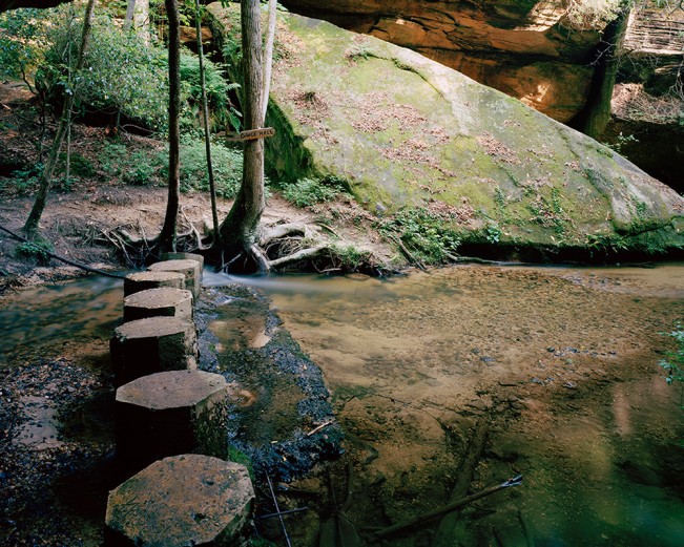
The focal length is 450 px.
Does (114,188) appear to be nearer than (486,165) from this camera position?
Yes

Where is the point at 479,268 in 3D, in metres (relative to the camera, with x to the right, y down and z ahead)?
(3.06, -0.12, 10.05)

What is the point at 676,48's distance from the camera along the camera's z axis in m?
15.5

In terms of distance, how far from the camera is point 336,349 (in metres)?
5.16

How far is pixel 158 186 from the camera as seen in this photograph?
1046 centimetres

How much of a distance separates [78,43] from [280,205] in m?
5.07

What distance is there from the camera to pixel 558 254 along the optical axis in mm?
10930

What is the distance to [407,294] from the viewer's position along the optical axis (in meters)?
7.79

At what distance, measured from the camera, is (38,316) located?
5.59 m

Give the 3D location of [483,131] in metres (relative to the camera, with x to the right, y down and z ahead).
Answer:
(3.97, -3.97, 12.64)

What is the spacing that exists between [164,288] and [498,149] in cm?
1084

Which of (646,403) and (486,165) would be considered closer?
(646,403)

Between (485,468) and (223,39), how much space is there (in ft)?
49.1

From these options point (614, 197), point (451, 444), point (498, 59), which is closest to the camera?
point (451, 444)

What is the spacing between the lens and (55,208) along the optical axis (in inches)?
344

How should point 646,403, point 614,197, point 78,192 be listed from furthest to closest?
point 614,197
point 78,192
point 646,403

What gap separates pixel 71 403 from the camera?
11.0 feet

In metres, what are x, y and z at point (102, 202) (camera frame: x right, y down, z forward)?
(-4.93, -1.47, 9.29)

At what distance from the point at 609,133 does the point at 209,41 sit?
15.0 metres

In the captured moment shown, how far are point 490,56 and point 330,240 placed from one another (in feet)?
43.6

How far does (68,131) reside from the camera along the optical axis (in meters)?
9.17

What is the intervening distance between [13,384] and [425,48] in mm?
17992

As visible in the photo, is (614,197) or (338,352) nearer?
(338,352)
